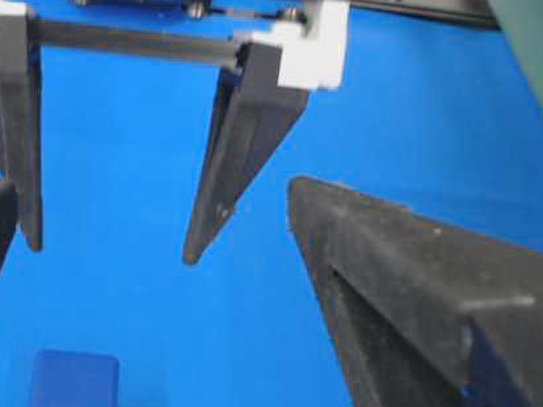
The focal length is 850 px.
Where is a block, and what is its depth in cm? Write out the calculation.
Location: (72, 385)
Edge pixels: (31, 395), (115, 402)
Size in pixels = sqrt((115 - 31)^2 + (402 - 395)^2) = 84 px
True size ≈ 3.8 cm
Depth = focal length * true size / size in pixels = 850 * 3.8 / 84 = 38.5 cm
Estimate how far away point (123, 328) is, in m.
0.479
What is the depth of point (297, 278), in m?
0.531
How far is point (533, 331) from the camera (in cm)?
8.4
